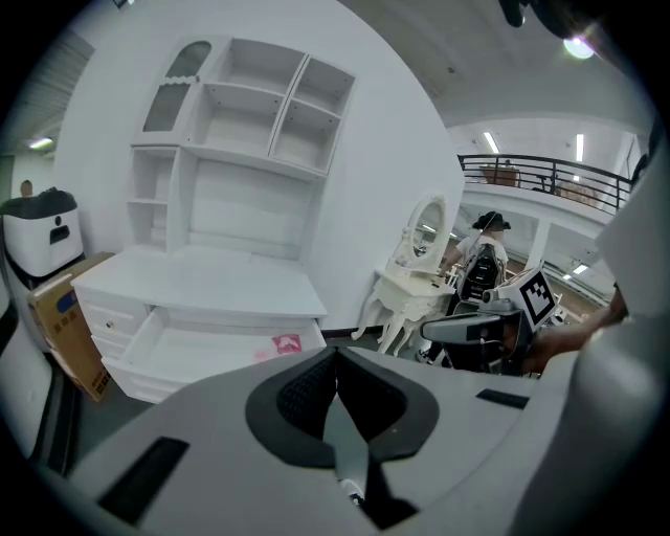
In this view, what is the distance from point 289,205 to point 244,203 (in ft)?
0.880

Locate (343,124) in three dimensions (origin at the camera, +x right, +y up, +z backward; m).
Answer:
(0.050, 0.724, -0.623)

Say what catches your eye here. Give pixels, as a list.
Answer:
- drawer (188, 345)

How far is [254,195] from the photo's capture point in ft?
2.680

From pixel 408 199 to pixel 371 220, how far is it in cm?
43.9

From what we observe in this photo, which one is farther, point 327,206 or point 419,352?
point 419,352

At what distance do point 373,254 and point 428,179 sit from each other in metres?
0.924

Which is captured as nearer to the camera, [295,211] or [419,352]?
[295,211]

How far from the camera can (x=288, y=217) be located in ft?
3.074

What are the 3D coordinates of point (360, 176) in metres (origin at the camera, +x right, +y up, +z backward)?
(0.189, 0.656, -1.015)

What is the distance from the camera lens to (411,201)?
126.7 centimetres

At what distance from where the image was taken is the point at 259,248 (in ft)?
3.035

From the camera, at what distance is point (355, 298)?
4.671 feet

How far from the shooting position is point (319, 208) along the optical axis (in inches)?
29.86

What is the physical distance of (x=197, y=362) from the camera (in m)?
0.325

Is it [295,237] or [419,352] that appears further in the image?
[419,352]

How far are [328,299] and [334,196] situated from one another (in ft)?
2.645

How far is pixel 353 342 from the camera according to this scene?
150.0 cm
